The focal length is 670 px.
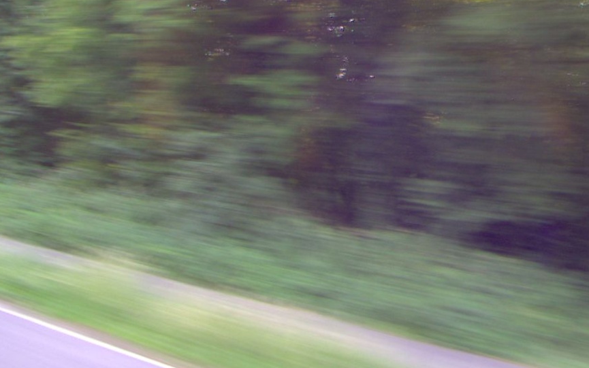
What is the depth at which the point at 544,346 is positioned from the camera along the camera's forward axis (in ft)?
26.0

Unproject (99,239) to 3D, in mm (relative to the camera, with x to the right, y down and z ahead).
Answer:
(-3405, 974, 12680)

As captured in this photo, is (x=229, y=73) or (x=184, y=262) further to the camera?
(x=229, y=73)

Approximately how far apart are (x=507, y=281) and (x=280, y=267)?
3741 millimetres

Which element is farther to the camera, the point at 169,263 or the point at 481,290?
the point at 169,263

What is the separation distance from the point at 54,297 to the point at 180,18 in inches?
257

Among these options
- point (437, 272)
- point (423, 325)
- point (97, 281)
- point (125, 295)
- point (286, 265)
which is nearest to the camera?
point (125, 295)

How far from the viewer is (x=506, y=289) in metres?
9.72

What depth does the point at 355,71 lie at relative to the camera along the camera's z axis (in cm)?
1327

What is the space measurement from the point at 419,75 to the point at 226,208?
4.17m

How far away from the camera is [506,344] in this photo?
820cm

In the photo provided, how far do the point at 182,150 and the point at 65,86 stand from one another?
332 cm

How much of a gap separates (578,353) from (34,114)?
1763cm

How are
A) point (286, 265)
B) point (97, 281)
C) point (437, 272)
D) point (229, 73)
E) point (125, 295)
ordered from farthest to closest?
point (229, 73)
point (286, 265)
point (437, 272)
point (97, 281)
point (125, 295)

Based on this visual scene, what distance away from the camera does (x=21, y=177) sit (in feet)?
66.0

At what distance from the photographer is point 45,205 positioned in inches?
622

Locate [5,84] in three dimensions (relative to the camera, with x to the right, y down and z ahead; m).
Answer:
(-7.67, -2.57, 19.70)

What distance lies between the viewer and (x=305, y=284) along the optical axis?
10124 millimetres

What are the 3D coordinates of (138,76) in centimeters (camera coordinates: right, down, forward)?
(-301, -204, 1403)

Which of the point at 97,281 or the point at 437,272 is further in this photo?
the point at 437,272

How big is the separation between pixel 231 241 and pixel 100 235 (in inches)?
92.2

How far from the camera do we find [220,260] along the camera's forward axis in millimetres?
10918

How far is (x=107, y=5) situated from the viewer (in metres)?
15.0
